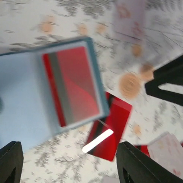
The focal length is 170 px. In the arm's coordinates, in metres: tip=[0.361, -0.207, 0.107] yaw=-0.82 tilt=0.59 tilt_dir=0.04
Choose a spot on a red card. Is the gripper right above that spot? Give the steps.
Red card: pixel (76, 86)
Going straight down, the gripper lands at: (39, 124)
Gap right in the image ≈ 0.047 m
Gap up in the image ≈ 0.041 m
Image right, in the arm's axes = (cos(yaw), sin(yaw)) = (cos(-0.82), sin(-0.82)) = (0.682, -0.731)
Image up, in the arm's axes = (-sin(yaw), cos(yaw)) = (0.731, 0.682)
Move = gap right × image right + gap up × image up = 0.047 × (0.682, -0.731) + 0.041 × (0.731, 0.682) = (0.062, -0.006) m
Target = tip + move = (0.361, -0.207) + (0.062, -0.006) = (0.423, -0.213) m
Distance to move = √(0.062² + (-0.006)²) = 0.062 m
Lined up (within 0.02 m)? 0.062 ≥ 0.02, so no
